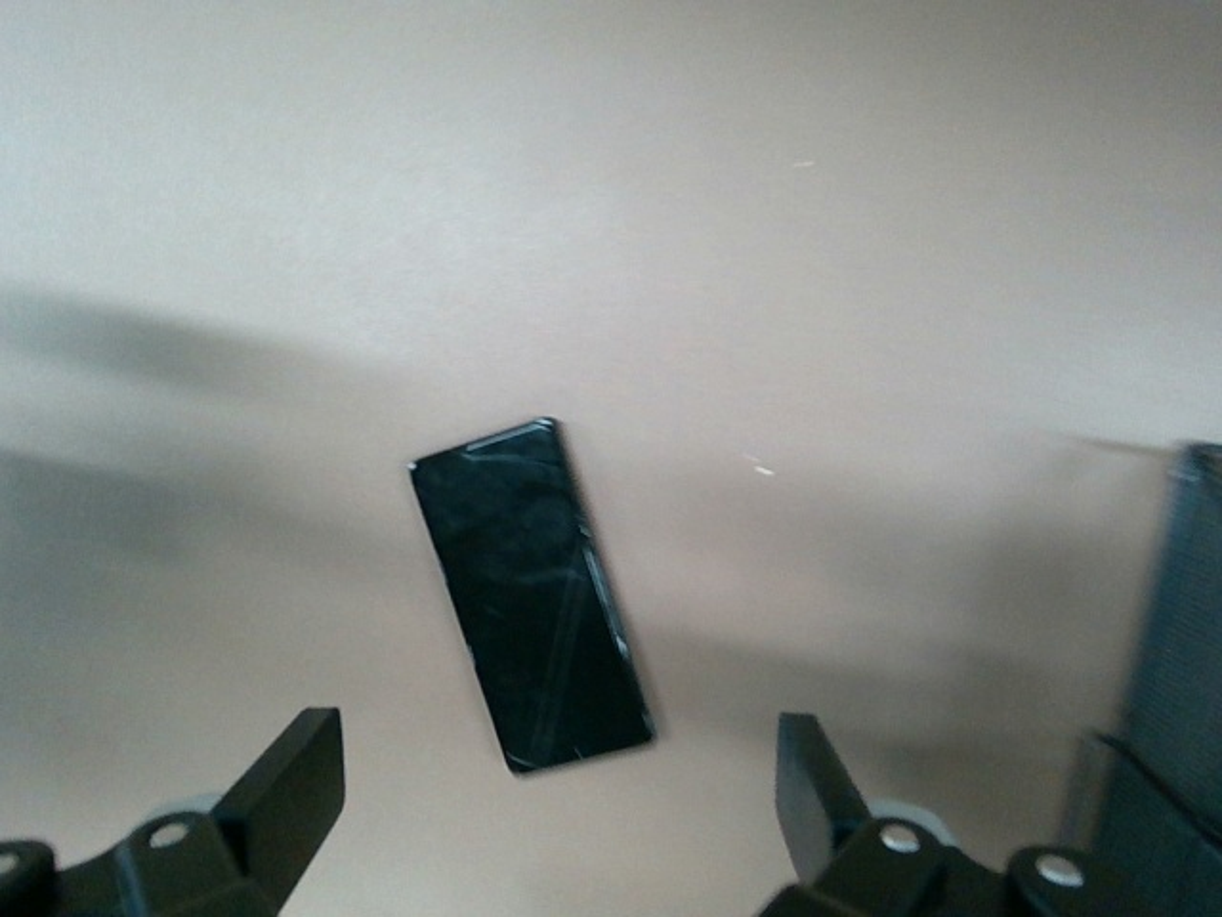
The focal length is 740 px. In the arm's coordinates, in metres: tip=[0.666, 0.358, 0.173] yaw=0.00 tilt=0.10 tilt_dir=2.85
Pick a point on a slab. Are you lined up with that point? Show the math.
Slab: pixel (535, 593)
Going straight down, the gripper lands at: (626, 556)
Error right in the image ≈ -0.042 m
Error up in the image ≈ -0.017 m
Image right, in the arm's axes = (cos(yaw), sin(yaw)) = (cos(0.00), sin(0.00)) = (1.000, 0.000)
Image up, in the arm's axes = (-sin(yaw), cos(yaw)) = (0.000, 1.000)
Move = error right × image right + error up × image up = -0.042 × (1.000, 0.000) + (-0.017) × (0.000, 1.000) = (-0.042, -0.017) m
New position = tip + move = (0.666, 0.358) + (-0.042, -0.017) = (0.624, 0.341) m
Length of the move = √((-0.042)² + (-0.017)²) = 0.045 m
Lined up (within 0.02 m)? 0.045 ≥ 0.02, so no
